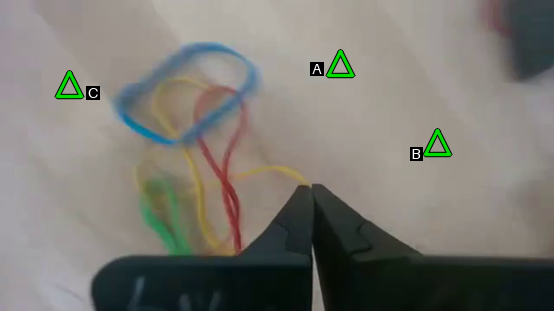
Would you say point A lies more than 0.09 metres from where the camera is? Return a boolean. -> True
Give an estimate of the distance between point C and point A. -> Roughly 0.134 metres
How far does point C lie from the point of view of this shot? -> Roughly 0.137 metres
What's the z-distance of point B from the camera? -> Roughly 0.146 metres
